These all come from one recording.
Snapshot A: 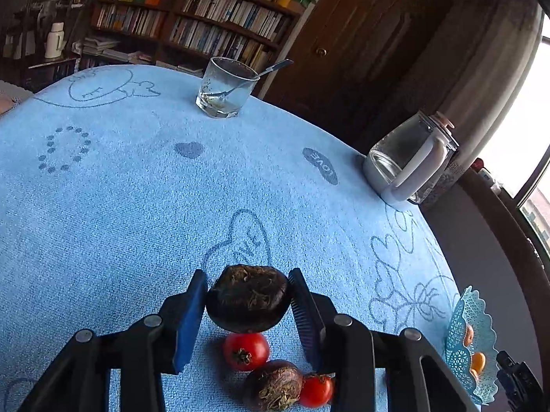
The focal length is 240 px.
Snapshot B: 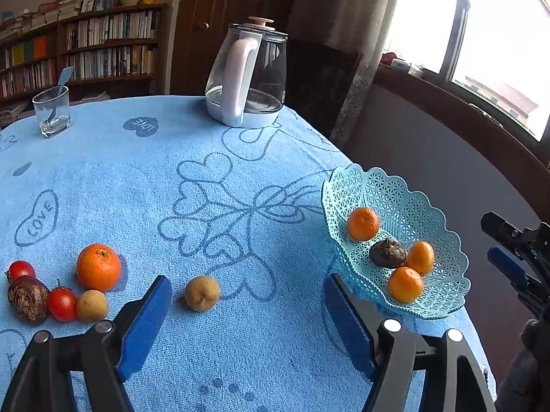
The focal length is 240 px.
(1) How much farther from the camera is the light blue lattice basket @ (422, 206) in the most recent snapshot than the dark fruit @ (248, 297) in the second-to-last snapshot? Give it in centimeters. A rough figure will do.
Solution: 17
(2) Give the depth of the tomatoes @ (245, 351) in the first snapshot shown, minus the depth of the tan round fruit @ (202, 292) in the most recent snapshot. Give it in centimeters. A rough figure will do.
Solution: -5
